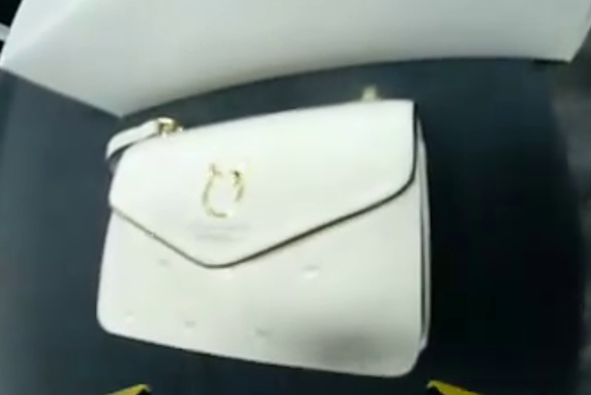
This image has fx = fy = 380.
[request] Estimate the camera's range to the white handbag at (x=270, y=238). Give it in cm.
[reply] Depth: 17.7 centimetres.
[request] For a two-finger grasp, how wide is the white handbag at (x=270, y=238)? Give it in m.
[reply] I'd estimate 0.126 metres.
